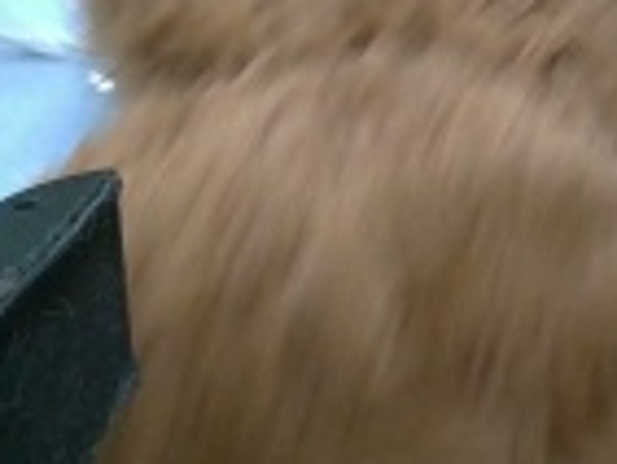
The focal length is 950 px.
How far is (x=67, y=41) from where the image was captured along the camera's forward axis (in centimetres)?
33.6

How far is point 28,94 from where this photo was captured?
330mm

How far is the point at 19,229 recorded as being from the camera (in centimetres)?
8.5

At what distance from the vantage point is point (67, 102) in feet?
1.056

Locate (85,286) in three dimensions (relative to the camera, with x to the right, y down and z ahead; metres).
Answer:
(-0.020, 0.005, 0.088)

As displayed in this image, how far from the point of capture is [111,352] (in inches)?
3.71

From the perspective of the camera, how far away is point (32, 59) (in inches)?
13.41

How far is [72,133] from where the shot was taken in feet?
1.022

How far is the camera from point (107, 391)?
3.69 inches
